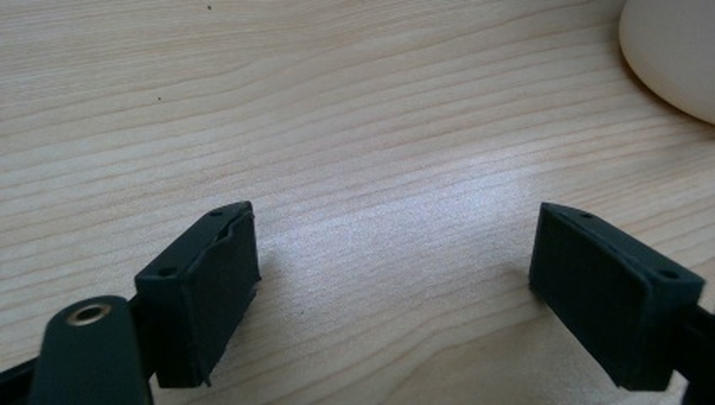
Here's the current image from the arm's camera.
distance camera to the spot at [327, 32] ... 15.3 cm
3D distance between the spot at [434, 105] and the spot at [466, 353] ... 8.4 cm
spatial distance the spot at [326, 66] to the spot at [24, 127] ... 11.0 cm
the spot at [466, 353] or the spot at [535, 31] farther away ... the spot at [535, 31]
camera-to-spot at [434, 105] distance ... 13.4 cm
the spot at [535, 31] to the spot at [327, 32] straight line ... 8.8 cm
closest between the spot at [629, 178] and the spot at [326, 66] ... the spot at [629, 178]
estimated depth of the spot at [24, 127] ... 12.9 cm
